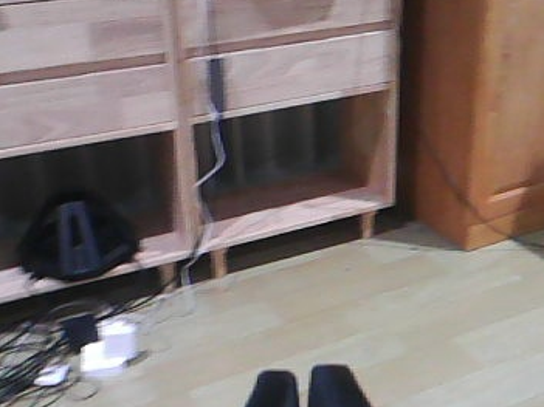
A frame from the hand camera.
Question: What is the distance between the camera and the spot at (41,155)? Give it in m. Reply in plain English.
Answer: It's roughly 2.03 m from the lens.

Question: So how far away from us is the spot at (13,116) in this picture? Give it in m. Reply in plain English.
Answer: Roughly 1.62 m.

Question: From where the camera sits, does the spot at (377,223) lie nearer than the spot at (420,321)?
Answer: No

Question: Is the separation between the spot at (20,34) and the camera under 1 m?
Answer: No

